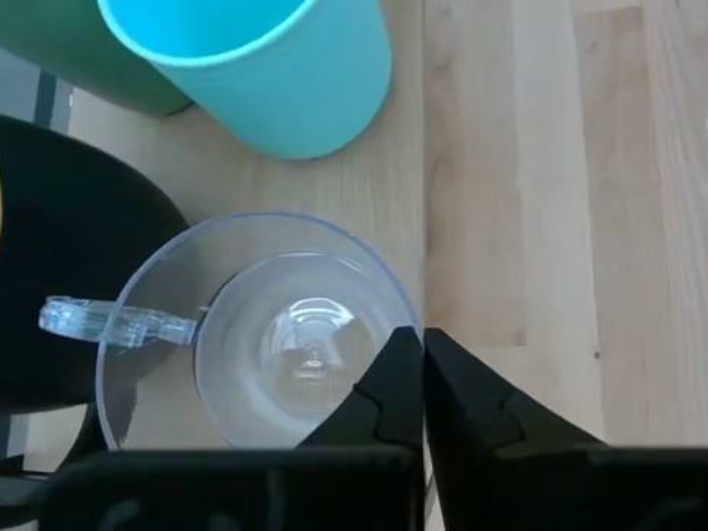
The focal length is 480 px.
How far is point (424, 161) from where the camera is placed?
21.1 cm

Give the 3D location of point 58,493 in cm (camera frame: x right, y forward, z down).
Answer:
(-2.3, 3.7, 1.7)

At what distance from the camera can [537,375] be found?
315mm

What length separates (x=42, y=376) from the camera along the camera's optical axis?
160 millimetres

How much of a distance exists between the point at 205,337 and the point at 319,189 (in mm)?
97

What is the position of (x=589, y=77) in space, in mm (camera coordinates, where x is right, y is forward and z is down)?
(174, 343, -139)

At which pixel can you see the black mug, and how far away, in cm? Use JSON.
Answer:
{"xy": [34, 280], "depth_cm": 14.4}

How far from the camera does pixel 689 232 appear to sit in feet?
1.009

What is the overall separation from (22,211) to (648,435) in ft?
1.129

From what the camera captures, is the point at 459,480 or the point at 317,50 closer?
the point at 459,480

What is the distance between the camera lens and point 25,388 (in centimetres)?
15.8

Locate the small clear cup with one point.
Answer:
[255,332]

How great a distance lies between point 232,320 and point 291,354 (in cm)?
2.2

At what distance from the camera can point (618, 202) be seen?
1.057 feet

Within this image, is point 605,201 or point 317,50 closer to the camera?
point 317,50

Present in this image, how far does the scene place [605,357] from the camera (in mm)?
307

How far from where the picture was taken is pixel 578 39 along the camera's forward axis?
0.351m

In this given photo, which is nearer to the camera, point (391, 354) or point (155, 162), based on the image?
point (391, 354)

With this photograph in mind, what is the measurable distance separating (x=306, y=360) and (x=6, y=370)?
9.0 cm
